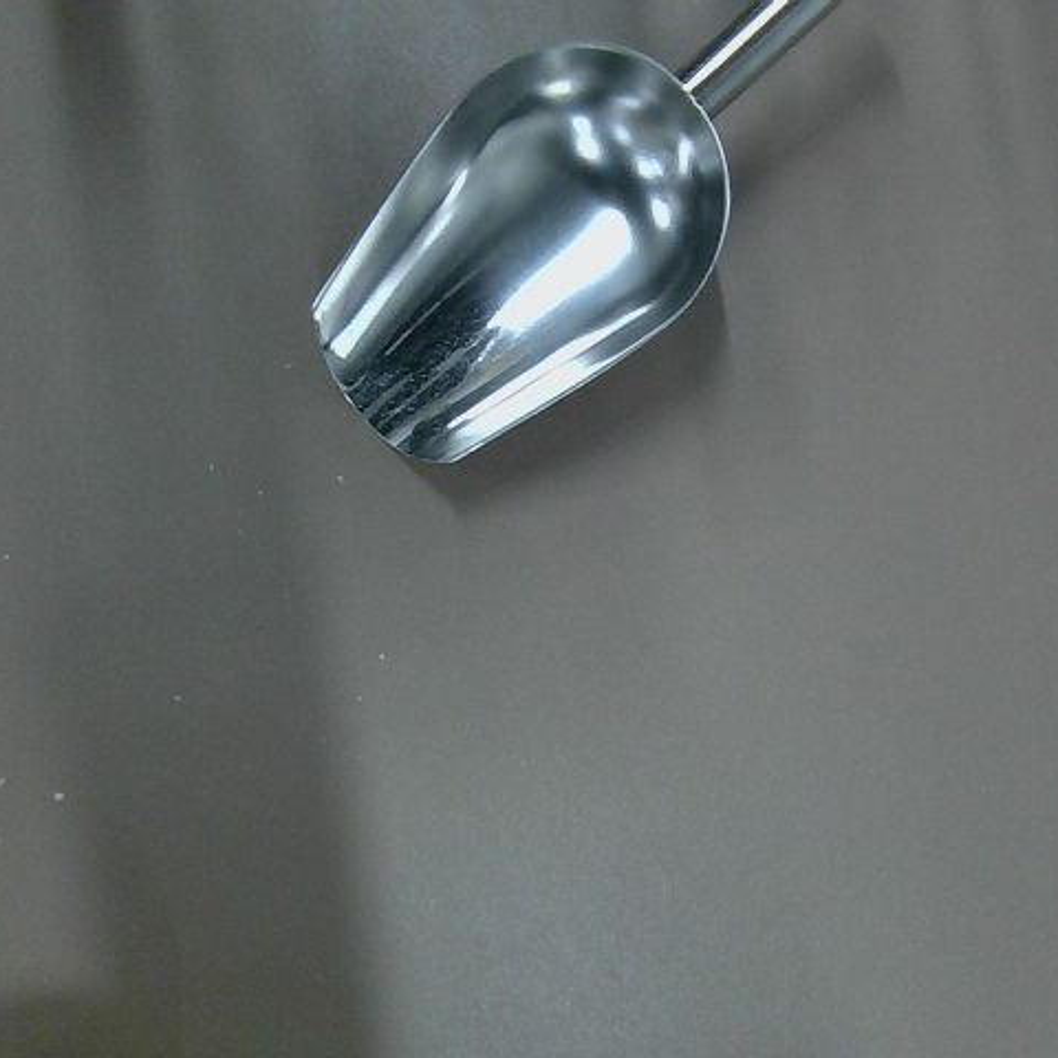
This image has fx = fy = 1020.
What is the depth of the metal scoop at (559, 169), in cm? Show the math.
Physical size ≈ 9.6 cm
Endpoints: (476, 85), (694, 304)
Apparent size = √((694 − 476)² + (304 − 85)²) = 309 px
Depth = focal length × physical size / apparent size = 1020 × 9.6 / 309 = 31.7 cm
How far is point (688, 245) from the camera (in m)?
0.324
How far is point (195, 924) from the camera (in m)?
0.346
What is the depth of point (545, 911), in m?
0.354
